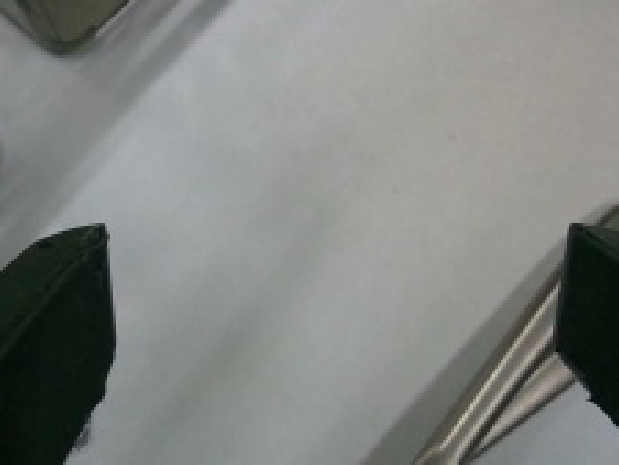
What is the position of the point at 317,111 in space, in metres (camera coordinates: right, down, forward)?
(0.002, -0.039, 0.191)

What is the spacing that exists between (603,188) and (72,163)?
17.0 centimetres

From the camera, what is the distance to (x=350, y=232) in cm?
18.4

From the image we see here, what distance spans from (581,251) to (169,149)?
0.415 ft

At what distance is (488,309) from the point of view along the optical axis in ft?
0.607

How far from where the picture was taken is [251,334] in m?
0.174

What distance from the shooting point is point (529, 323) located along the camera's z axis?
0.185 metres

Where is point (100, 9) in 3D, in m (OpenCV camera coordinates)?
(-0.064, -0.068, 0.178)

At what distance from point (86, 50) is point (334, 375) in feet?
0.414

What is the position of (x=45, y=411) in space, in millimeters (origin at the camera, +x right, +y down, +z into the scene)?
(-34, 23, 76)

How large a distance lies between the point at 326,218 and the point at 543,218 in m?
0.071

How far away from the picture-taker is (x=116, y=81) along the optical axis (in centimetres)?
18.4

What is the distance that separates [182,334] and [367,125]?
87 mm

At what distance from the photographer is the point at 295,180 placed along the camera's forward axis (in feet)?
0.608

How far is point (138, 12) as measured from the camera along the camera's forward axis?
0.623 ft

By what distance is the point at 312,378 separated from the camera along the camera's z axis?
173mm

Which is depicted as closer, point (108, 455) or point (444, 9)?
point (108, 455)

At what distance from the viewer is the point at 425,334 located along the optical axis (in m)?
0.181

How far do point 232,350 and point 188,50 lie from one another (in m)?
0.096

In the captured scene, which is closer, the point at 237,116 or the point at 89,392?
the point at 89,392

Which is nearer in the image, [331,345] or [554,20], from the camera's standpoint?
[331,345]

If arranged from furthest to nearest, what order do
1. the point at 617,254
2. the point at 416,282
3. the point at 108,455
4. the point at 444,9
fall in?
the point at 444,9 > the point at 416,282 > the point at 108,455 > the point at 617,254

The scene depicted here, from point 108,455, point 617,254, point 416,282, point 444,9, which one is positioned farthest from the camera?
point 444,9
